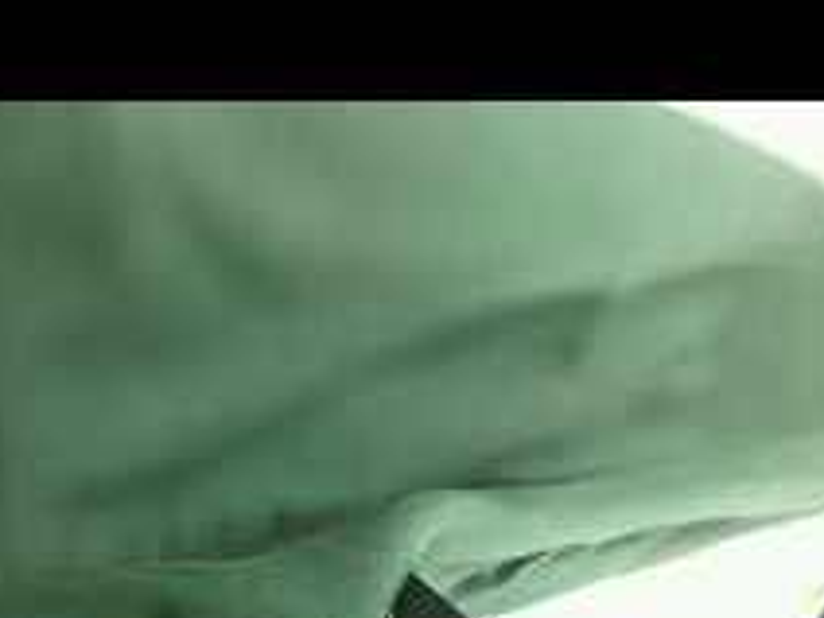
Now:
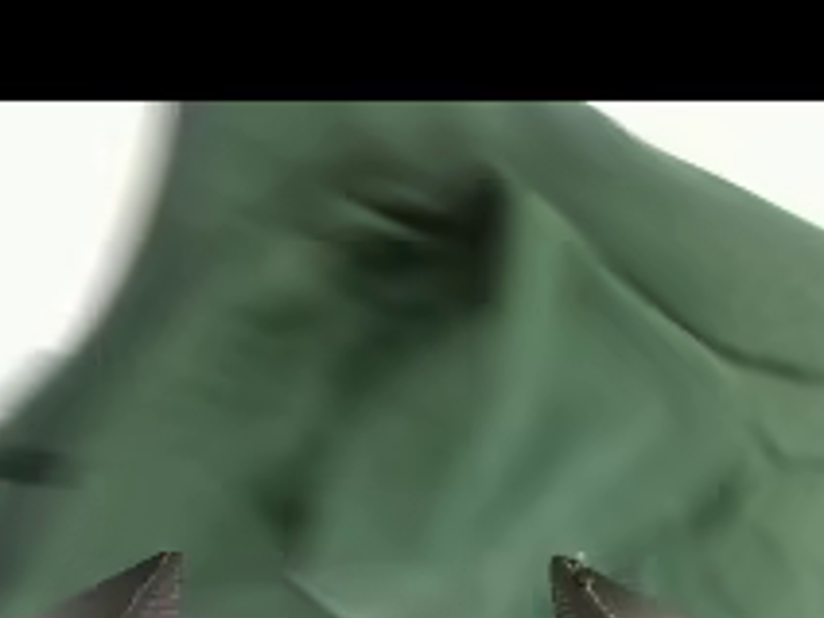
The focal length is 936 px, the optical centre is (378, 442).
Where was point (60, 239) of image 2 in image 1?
out of view
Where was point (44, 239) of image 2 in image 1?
out of view
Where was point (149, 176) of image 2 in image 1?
out of view
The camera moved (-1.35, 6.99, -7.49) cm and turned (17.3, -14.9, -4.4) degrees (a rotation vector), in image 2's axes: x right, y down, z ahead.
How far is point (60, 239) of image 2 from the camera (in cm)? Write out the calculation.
Match in image 1: out of view, so can't triangulate
Depth by eye ~ 24.0 cm
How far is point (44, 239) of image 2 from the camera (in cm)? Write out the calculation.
Match in image 1: out of view, so can't triangulate
Depth by eye ~ 23.8 cm
